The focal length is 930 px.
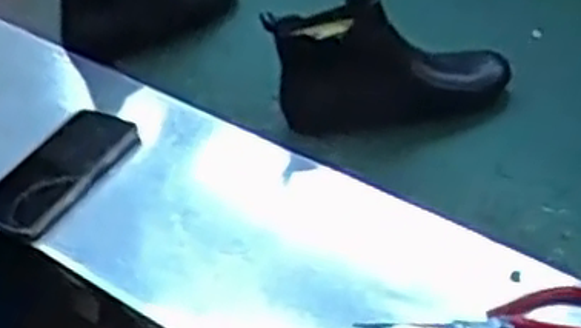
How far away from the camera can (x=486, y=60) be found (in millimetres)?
992

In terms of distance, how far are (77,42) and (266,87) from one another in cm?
22.8

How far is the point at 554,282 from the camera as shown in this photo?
2.428 ft

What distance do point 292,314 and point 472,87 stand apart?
36.4 centimetres

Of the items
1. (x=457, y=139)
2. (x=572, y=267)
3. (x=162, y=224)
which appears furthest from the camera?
(x=457, y=139)

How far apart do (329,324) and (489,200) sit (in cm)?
21.8

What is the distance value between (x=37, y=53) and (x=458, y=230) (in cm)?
58.3

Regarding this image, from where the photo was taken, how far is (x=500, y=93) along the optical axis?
3.255 ft

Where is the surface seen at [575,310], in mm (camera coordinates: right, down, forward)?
(218, 112, 705)

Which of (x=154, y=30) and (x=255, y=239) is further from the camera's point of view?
(x=154, y=30)

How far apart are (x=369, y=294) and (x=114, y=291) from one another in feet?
0.696

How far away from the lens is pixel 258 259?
78.8cm

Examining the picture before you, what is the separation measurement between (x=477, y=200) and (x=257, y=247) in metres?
0.219

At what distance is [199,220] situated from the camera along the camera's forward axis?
2.747ft

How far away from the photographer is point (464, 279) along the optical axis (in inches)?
30.03

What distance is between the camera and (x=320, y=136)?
955 mm

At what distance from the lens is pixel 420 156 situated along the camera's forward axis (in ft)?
3.035

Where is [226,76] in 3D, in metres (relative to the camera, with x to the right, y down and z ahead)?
(-0.074, -0.101, 1.082)

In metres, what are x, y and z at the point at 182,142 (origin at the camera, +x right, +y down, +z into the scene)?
(-0.107, -0.021, 0.924)

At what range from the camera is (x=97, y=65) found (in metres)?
1.031

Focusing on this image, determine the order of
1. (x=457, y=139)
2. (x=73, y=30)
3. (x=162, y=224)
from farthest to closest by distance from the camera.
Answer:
1. (x=73, y=30)
2. (x=457, y=139)
3. (x=162, y=224)

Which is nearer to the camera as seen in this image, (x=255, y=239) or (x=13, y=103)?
(x=255, y=239)

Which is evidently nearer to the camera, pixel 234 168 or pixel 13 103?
pixel 234 168
